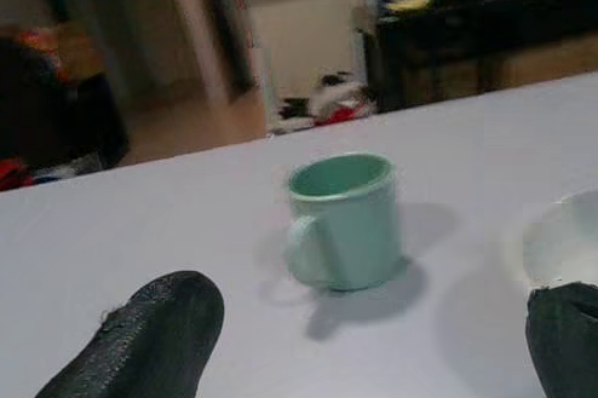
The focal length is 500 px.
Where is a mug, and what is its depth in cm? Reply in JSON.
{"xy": [344, 219], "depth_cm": 32.1}
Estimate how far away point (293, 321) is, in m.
0.346
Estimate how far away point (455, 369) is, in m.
0.279
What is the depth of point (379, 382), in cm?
28.4
